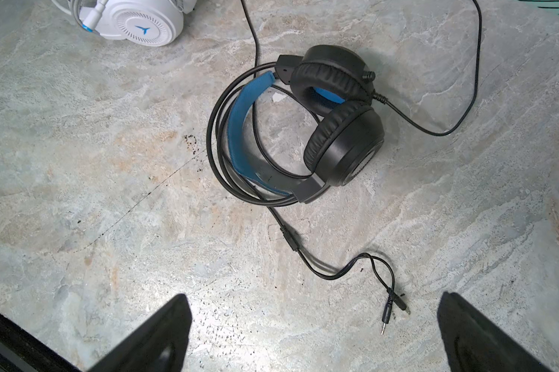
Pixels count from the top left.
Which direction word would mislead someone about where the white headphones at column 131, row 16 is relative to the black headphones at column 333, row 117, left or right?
right

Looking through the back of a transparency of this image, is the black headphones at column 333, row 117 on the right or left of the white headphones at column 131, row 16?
left

